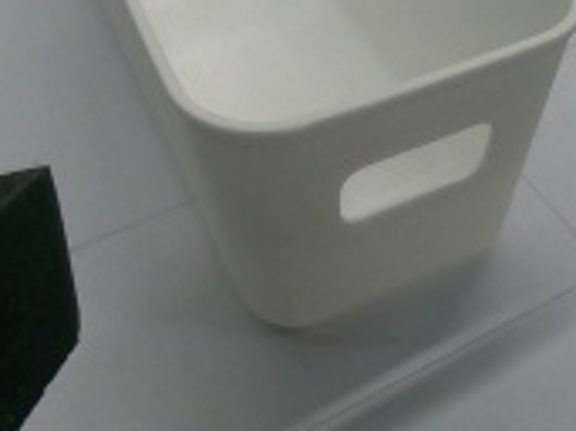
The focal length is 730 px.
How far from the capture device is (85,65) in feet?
1.008

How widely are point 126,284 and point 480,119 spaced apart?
0.423 feet

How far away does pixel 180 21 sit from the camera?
1.038 ft

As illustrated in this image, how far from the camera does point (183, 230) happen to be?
9.92 inches

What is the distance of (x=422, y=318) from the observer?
222mm

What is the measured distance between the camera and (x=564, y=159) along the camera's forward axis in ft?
0.837

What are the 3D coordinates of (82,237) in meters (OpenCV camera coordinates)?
(-0.067, 0.008, 0.254)

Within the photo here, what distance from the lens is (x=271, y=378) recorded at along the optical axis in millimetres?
215

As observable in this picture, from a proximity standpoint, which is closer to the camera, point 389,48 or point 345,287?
point 345,287

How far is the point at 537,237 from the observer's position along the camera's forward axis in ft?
0.775

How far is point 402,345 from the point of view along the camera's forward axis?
0.712 feet

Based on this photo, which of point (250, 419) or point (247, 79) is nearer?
point (250, 419)

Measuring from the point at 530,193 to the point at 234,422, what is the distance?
0.126 m

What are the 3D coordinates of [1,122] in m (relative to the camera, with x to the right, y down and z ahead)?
(-0.106, -0.034, 0.291)

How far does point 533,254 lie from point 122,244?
136mm

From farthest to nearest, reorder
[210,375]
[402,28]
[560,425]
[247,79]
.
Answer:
[247,79], [402,28], [210,375], [560,425]

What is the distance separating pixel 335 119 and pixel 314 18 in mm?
177
